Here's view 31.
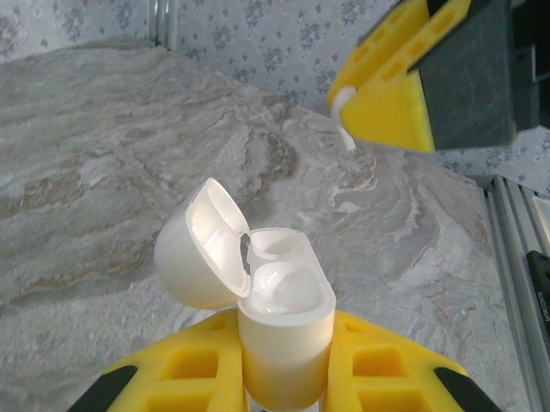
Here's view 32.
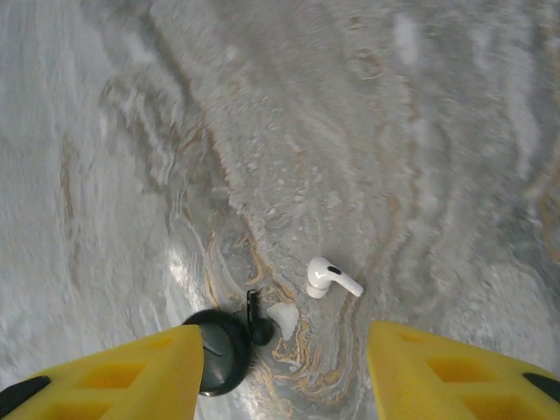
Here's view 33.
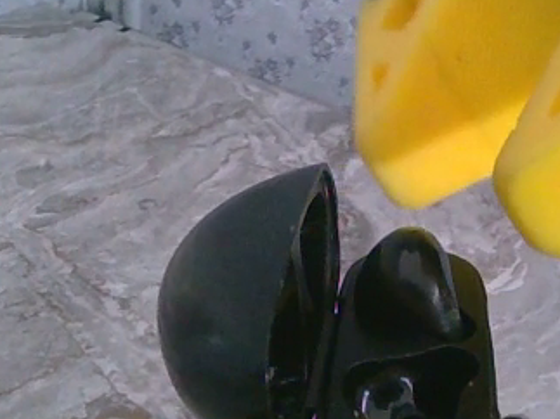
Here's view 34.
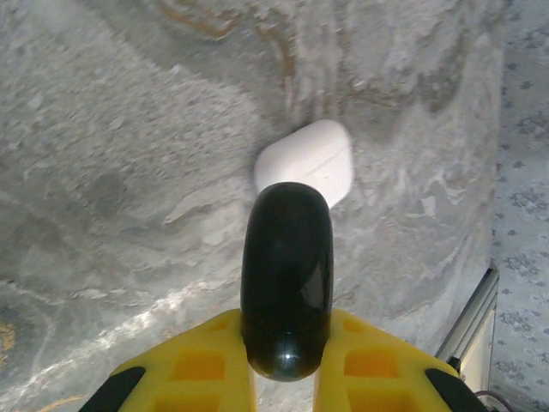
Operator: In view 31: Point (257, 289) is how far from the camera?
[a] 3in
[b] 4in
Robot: a
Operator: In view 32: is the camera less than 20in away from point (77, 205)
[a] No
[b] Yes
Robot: b
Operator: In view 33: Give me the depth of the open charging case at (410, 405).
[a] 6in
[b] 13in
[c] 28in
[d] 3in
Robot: d
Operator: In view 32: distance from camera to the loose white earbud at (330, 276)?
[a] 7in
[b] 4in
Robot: a
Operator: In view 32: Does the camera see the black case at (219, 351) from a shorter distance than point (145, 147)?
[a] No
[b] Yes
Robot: b
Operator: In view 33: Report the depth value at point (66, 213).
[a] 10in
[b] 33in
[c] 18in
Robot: c
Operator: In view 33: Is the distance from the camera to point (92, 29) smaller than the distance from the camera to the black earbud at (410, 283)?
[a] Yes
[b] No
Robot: b
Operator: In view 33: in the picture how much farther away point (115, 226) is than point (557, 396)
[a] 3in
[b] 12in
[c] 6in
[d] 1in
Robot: a
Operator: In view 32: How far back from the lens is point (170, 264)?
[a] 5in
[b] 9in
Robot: b
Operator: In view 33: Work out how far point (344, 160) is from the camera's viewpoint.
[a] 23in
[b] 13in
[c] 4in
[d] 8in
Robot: a
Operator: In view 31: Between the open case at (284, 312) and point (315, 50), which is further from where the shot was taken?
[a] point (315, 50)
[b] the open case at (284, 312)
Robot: a
